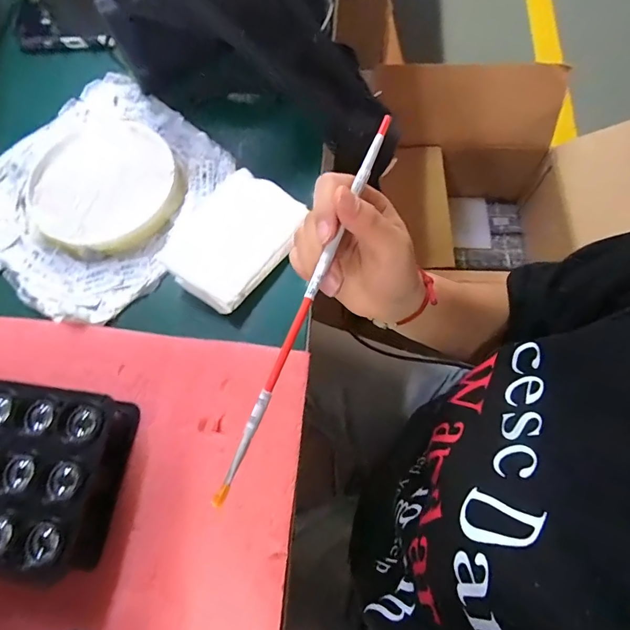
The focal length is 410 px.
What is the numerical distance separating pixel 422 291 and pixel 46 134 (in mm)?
360

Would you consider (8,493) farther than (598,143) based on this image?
No

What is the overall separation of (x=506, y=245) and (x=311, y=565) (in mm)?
868

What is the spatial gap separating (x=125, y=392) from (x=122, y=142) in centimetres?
21.9

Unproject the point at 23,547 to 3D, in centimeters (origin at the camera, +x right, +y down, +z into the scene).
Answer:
(-15.7, 12.5, 22.3)

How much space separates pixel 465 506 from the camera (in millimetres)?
233

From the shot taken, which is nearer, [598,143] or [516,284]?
[516,284]

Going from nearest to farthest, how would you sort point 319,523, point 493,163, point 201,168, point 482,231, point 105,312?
point 105,312
point 201,168
point 319,523
point 493,163
point 482,231

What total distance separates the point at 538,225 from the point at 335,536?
34.27 inches

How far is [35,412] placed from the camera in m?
0.250

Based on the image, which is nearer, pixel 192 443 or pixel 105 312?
pixel 192 443

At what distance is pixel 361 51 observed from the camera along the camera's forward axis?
1181 mm

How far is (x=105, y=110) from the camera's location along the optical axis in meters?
0.380

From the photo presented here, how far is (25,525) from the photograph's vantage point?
22.8 centimetres

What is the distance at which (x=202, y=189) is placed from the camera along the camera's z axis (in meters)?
0.347

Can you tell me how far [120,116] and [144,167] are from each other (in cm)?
7.4

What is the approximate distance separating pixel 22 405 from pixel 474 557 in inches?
10.58

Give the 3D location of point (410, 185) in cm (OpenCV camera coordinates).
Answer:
(20.3, -27.6, 88.0)

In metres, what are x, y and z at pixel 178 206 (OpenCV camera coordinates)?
(-0.113, -0.089, 0.341)

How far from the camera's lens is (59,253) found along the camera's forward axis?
1.085 ft

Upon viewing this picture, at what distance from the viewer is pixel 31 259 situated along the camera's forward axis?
33.3cm

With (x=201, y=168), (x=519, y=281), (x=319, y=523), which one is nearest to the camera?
(x=201, y=168)

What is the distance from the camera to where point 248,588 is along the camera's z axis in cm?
24.4
